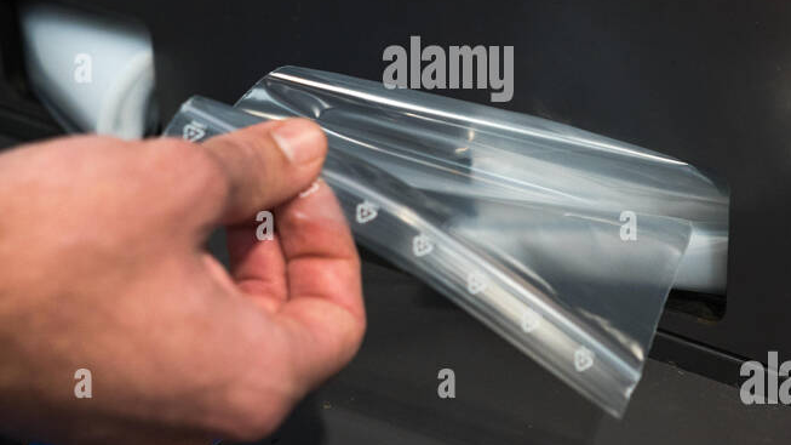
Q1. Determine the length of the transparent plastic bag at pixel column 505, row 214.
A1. Looks like 22.0 cm.

